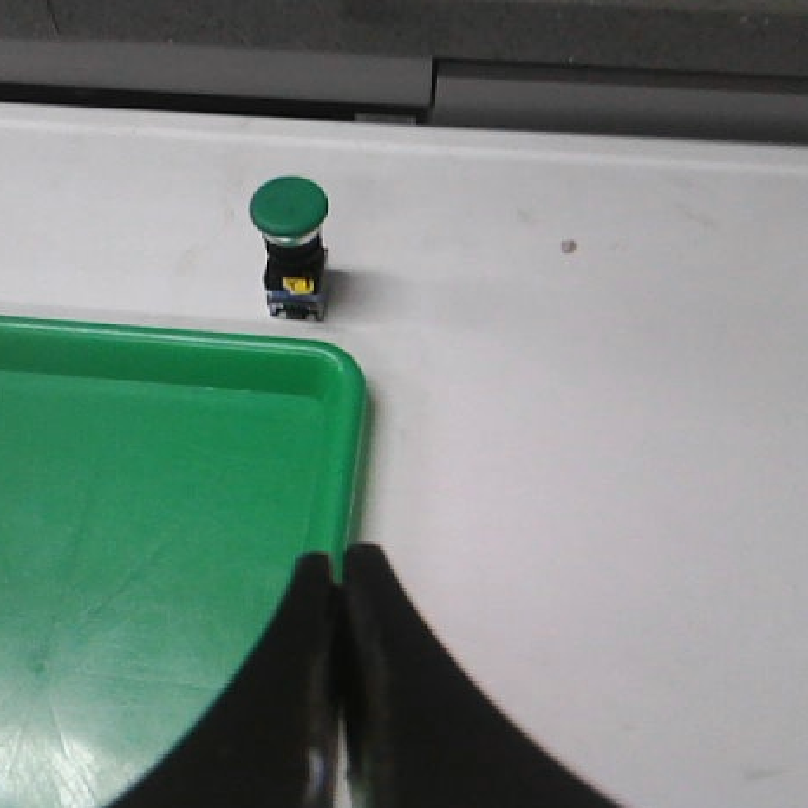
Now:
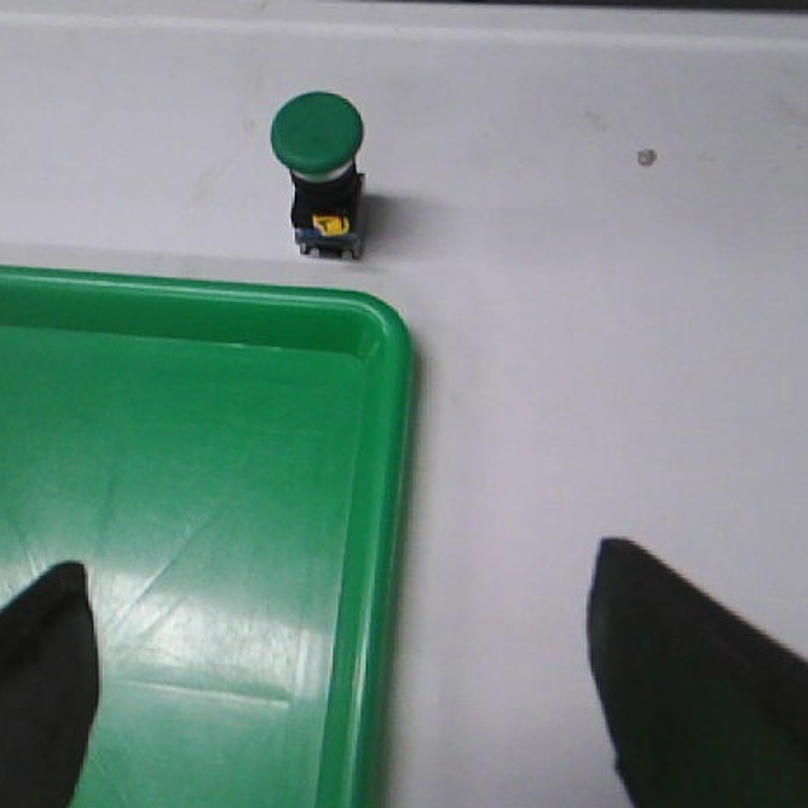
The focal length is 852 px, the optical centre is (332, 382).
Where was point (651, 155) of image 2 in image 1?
[572, 244]
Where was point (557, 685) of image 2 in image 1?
[491, 684]
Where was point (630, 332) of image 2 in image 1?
[555, 383]
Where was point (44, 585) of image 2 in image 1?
on the gripper
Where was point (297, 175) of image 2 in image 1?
[270, 241]
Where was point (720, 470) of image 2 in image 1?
[635, 498]
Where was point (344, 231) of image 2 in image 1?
[309, 291]
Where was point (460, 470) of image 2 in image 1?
[406, 496]
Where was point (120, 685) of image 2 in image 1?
[84, 683]
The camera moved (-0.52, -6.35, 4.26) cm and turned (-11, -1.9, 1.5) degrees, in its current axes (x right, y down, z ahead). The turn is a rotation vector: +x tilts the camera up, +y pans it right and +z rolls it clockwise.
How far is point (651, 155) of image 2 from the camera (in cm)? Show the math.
Match in image 1: (572, 244)
Lens distortion: small
Without the rotation = (572, 244) rotated by (11, 1.9, -1.5) degrees = (610, 59)
Disparity in y = 59 - 155 = -96 px
Pixels from centre = 59 - 382 = -323 px
Depth = (focal length * move down - pixels from centre * move ahead) / disparity = (852 * (-6.35) - (-323) * 4.26) / (-96) = (-5410.2 - (-1375.98)) / (-96) = -4034.22 / (-96) = 42.0 cm
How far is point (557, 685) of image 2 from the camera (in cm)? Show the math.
Match in image 1: (491, 684)
Lens distortion: small
Without the rotation = (491, 684) rotated by (11, 1.9, -1.5) degrees = (518, 507)
Disparity in y = 507 - 685 = -178 px
Pixels from centre = 507 - 382 = 125 px
Depth = (focal length * move down - pixels from centre * move ahead) / disparity = (852 * (-6.35) - 125 * 4.26) / (-178) = (-5410.2 - 532.5) / (-178) = -5942.7 / (-178) = 33.4 cm
